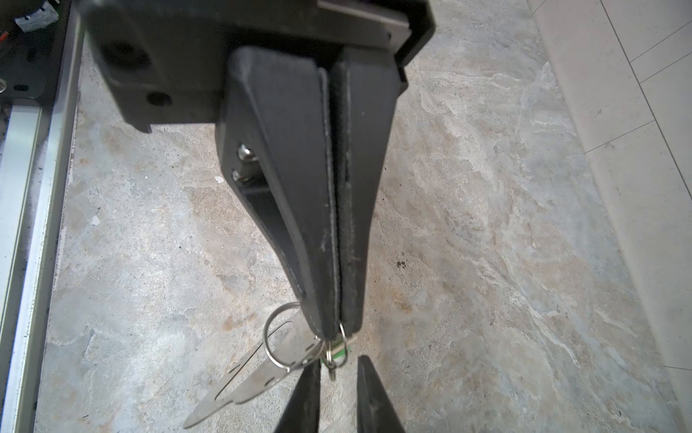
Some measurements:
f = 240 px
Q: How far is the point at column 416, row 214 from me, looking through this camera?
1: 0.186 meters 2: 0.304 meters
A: 2: 0.304 meters
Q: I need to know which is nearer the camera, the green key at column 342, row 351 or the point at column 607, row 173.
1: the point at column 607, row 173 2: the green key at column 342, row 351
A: 2: the green key at column 342, row 351
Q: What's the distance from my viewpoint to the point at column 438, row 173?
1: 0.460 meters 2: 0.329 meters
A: 2: 0.329 meters
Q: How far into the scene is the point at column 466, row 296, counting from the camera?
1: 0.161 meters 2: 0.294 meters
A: 2: 0.294 meters
